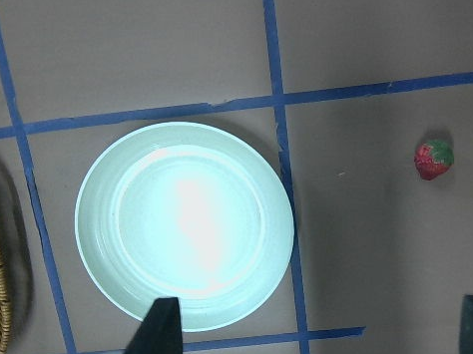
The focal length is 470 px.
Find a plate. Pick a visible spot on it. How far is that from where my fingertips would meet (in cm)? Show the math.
Where the fingertips would meet: pixel (319, 309), depth ≈ 15.9 cm
Plate: pixel (184, 217), depth ≈ 43.7 cm
Forward = object depth − fingertip depth = 43.7 − 15.9 = 27.8 cm
Right of the fingertips ≈ -10.7 cm
Down from the fingertips ≈ -1.8 cm
Total distance = √(forward² + right² + down²) = √(27.8² + (-10.7)² + (-1.8)²) = 29.8 cm
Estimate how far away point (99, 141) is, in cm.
42.6
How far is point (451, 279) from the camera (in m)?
0.456
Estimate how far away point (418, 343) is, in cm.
47.3
